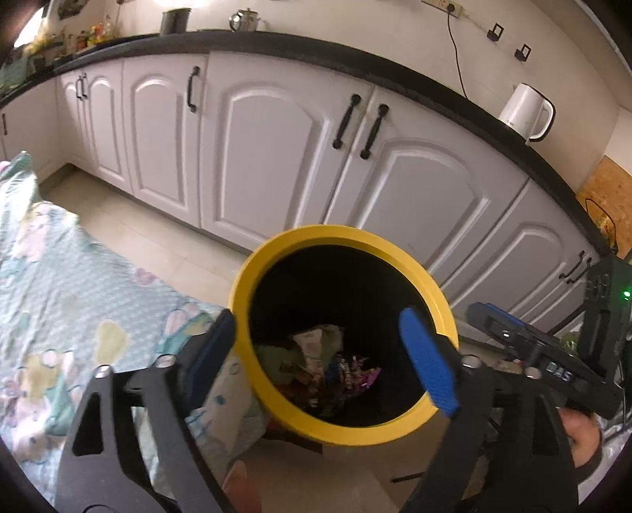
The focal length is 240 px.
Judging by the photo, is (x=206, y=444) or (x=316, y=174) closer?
(x=206, y=444)

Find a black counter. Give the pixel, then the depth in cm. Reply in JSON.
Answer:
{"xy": [356, 51], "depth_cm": 32.5}

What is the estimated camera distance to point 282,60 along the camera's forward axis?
0.38 m

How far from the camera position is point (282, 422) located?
0.524ft

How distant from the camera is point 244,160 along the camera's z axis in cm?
56.9

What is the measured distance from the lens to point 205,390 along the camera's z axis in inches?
2.90

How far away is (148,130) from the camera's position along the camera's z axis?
0.57 metres

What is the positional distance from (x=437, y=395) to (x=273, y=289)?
0.26m

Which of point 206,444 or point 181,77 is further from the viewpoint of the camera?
point 181,77

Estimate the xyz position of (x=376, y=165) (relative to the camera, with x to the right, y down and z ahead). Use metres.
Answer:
(0.130, -0.184, 0.486)

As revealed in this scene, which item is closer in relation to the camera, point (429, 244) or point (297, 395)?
point (297, 395)

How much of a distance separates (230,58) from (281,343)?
605mm

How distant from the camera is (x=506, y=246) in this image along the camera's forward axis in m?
0.49

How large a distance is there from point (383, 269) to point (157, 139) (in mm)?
748

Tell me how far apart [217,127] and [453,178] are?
1.865ft

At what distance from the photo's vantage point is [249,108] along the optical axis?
1.547 feet

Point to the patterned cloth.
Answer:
(59, 284)

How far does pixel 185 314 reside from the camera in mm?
160

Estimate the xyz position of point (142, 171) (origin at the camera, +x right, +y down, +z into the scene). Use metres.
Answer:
(-0.639, -0.294, 0.698)

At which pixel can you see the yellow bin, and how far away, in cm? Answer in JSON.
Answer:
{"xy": [442, 308], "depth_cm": 28.6}
